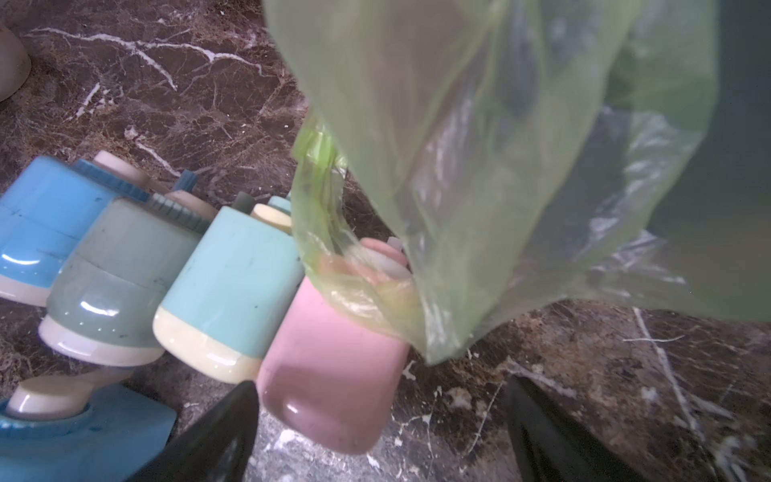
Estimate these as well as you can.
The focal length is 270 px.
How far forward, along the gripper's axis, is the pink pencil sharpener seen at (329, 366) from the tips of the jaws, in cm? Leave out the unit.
0.9
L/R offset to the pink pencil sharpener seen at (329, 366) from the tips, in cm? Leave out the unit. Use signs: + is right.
-2.1
